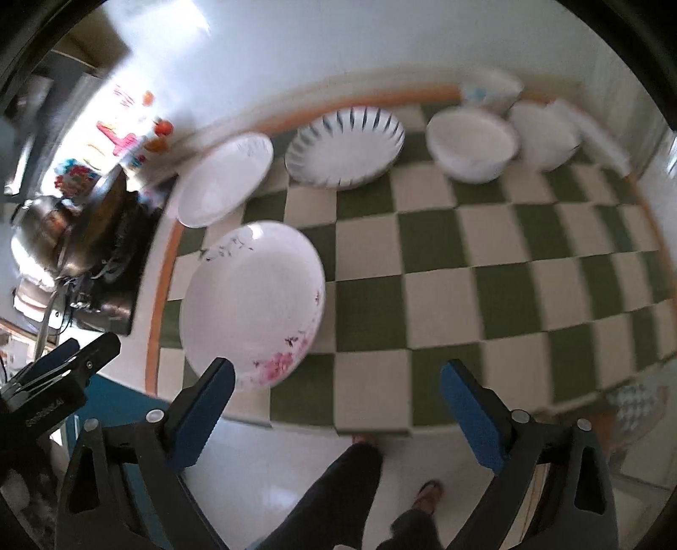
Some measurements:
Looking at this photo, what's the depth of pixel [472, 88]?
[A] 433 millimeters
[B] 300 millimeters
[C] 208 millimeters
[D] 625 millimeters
B
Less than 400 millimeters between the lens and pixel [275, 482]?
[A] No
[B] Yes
A
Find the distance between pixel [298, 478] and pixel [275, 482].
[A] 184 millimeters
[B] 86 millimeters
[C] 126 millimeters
C
